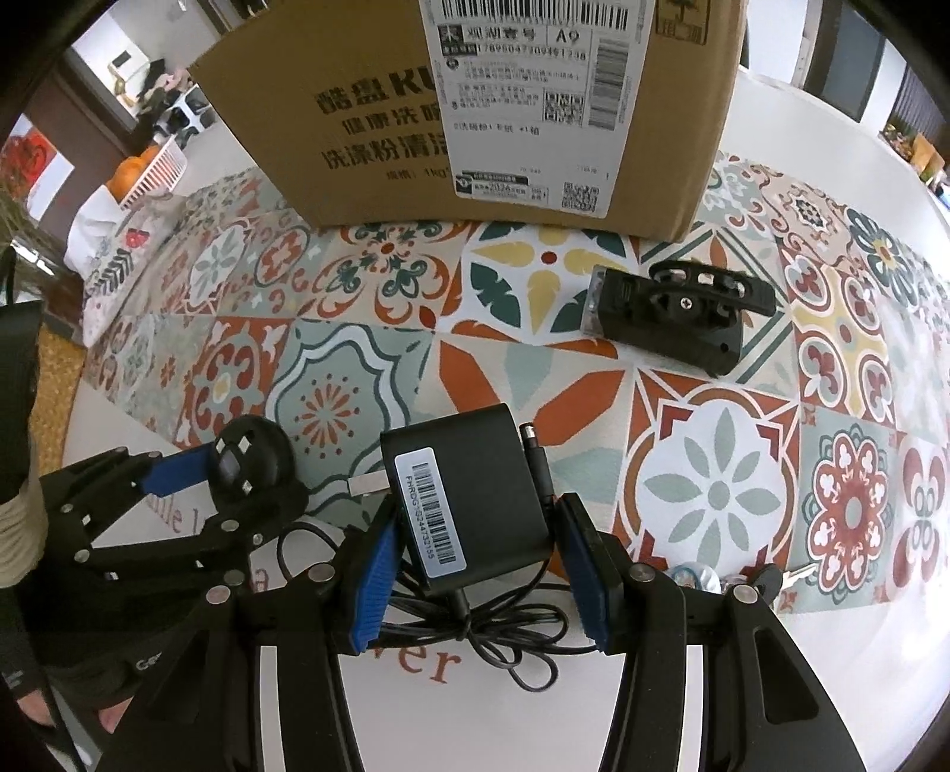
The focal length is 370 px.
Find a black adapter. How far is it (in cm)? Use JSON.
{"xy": [460, 475], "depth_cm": 10.3}
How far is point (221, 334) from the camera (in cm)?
20.9
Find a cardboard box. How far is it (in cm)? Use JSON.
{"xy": [334, 167], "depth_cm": 15.1}
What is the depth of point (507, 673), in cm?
12.4
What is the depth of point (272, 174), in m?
0.157
